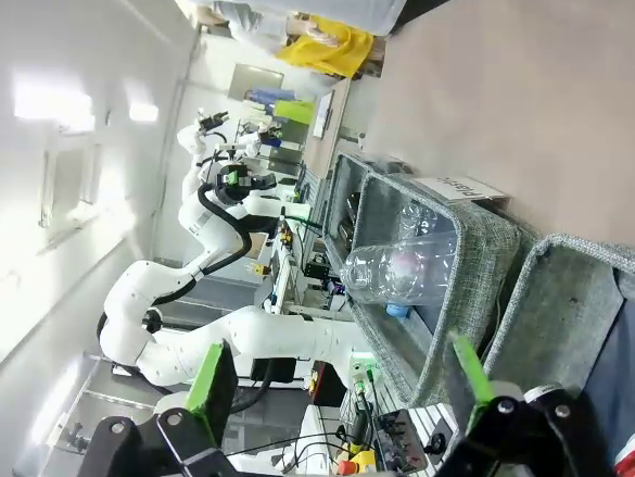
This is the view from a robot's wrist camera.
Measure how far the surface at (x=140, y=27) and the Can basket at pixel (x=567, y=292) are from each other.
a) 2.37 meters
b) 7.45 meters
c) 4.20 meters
c) 4.20 meters
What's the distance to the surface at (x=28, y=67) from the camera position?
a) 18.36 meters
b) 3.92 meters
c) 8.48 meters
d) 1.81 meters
d) 1.81 meters
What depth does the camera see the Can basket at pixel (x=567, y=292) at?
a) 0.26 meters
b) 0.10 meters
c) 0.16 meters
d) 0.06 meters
a) 0.26 meters
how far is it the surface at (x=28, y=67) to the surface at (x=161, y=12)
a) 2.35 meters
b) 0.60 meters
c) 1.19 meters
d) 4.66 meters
a) 2.35 meters
